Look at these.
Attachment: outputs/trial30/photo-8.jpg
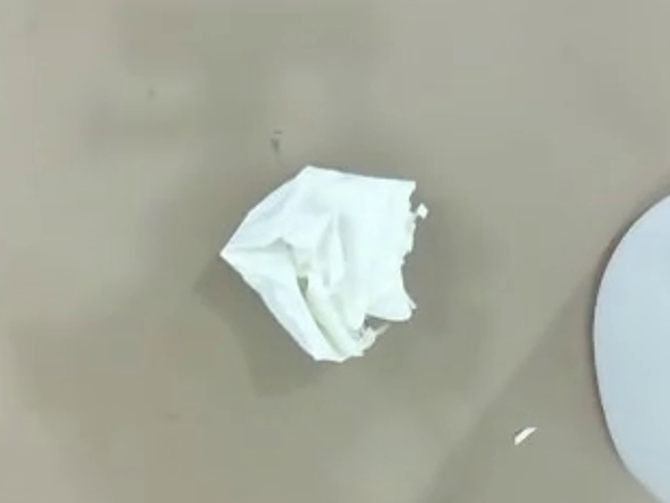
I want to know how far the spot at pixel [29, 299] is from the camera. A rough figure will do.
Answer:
Approximately 248 mm.
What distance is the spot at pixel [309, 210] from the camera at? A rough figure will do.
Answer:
The camera is 237 mm from the spot at pixel [309, 210].
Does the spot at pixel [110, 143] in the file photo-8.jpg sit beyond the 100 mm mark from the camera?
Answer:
Yes
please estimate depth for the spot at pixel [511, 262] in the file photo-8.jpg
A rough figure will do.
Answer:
Around 269 mm.
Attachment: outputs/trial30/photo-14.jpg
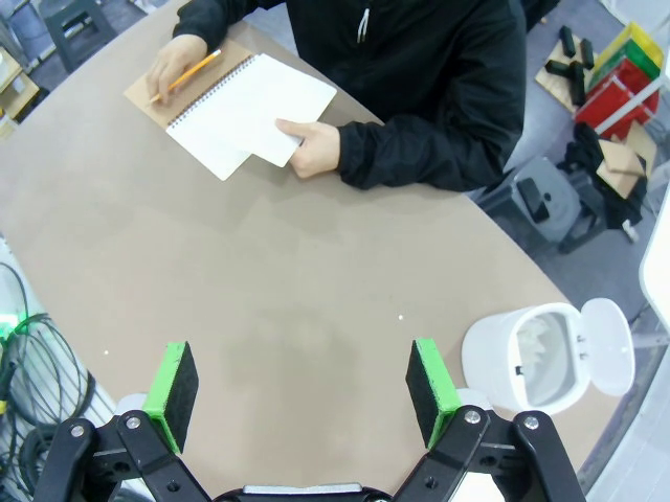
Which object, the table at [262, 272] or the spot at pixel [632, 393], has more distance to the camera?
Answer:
The spot at pixel [632, 393].
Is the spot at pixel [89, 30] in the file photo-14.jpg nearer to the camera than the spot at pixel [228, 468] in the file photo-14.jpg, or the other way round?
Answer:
The spot at pixel [228, 468] in the file photo-14.jpg is nearer.
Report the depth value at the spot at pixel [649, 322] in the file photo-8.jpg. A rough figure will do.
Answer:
Somewhere near 235 mm.
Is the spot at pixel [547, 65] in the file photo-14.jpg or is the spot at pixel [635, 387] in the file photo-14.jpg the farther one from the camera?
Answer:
The spot at pixel [547, 65] in the file photo-14.jpg is further away.
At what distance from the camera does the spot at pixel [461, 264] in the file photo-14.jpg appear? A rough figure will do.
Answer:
I'd say 549 mm.
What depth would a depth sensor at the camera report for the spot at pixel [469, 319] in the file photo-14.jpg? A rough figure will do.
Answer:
I'd estimate 532 mm.
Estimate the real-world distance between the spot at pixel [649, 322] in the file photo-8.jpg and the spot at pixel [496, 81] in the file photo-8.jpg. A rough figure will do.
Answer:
Around 94 mm, point to point.
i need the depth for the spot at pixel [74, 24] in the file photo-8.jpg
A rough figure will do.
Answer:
237 mm.
